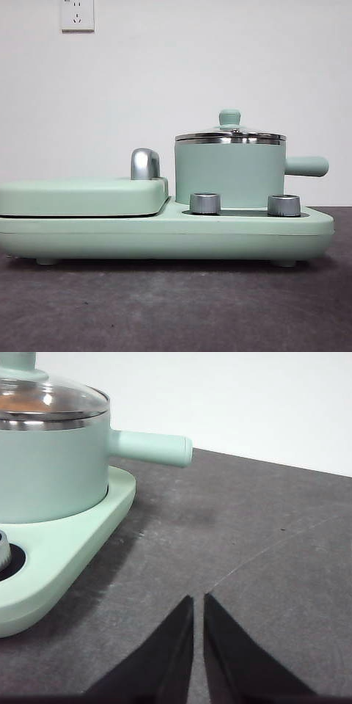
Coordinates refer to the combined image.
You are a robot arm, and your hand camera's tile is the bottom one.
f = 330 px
deeper object, the steamer near (29, 470) vs the table near (302, 573):
The table
relative depth the spot at (254, 500) wrt the spot at (13, 507):
0.242 m
measured distance the table near (302, 573) to the spot at (220, 384):
0.447 m
estimated depth of the spot at (164, 427):
0.716 m
the spot at (345, 617) distance to camera:
0.314 m
3D dist the spot at (254, 500) to the steamer near (29, 470):
0.350 m
the spot at (333, 648)/the spot at (220, 384) farther from lens:
The spot at (220, 384)
